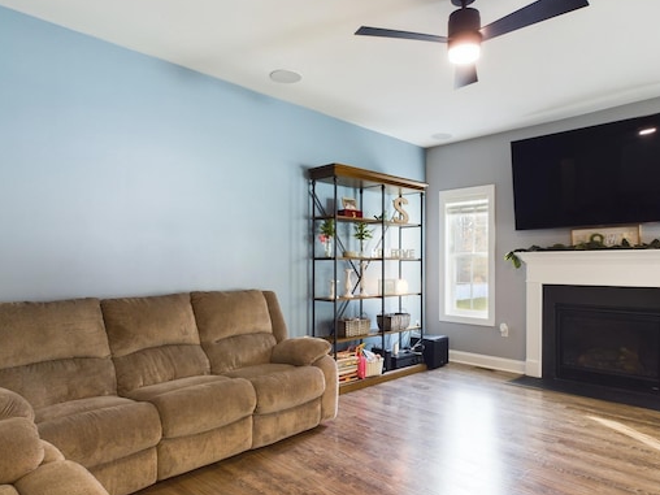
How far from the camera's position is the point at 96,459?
2.20 meters

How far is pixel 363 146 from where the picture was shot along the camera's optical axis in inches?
206

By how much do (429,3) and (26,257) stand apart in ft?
9.77

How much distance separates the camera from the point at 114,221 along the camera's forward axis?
131 inches

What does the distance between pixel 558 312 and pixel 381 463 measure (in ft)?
9.60

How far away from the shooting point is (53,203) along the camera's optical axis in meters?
3.06

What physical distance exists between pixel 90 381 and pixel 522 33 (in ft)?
11.7

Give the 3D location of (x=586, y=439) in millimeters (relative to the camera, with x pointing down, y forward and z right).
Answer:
(1387, 3080, 1852)

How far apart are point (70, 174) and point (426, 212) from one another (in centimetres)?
423

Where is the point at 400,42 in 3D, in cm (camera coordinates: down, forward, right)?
(-143, 319, 50)

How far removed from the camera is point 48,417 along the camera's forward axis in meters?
2.29

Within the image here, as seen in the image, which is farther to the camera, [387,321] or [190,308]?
[387,321]

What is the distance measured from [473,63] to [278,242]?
7.74ft

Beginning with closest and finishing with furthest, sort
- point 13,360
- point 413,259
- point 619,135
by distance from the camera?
point 13,360
point 619,135
point 413,259

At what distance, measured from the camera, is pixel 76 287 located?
10.2 feet

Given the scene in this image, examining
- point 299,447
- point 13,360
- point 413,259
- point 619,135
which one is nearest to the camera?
point 13,360

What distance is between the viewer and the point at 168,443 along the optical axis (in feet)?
8.25

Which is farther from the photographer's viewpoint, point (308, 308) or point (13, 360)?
point (308, 308)

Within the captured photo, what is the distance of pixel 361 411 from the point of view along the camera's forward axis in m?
3.76

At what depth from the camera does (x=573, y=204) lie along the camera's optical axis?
4548 mm

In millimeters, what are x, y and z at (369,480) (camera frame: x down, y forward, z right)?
(1361, 2529, 234)

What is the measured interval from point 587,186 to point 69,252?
15.1 ft

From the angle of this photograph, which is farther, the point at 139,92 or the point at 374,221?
the point at 374,221
